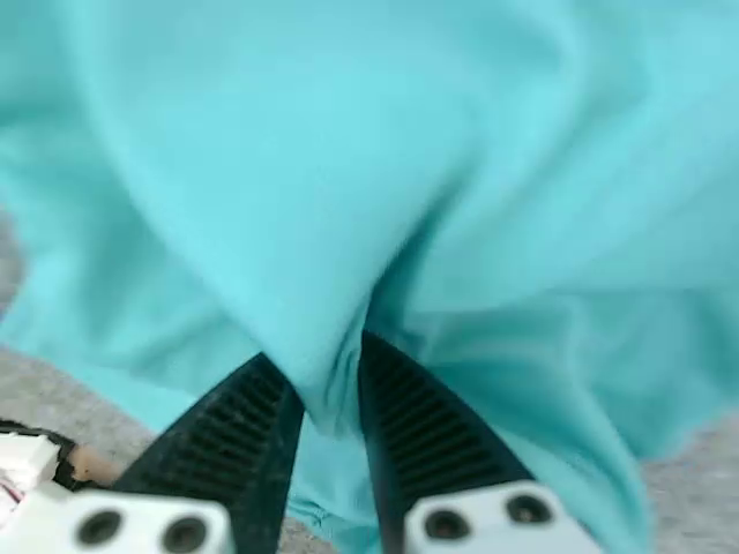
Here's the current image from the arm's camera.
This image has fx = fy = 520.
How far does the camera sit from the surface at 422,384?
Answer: 10.7 centimeters
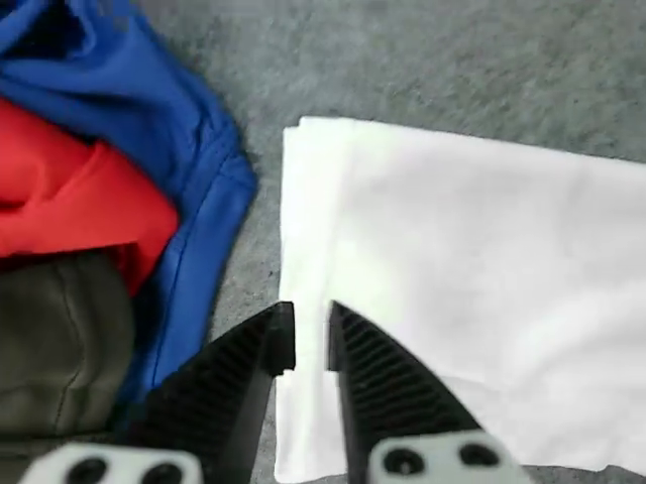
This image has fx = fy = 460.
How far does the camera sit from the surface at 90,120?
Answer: 14.0 centimeters
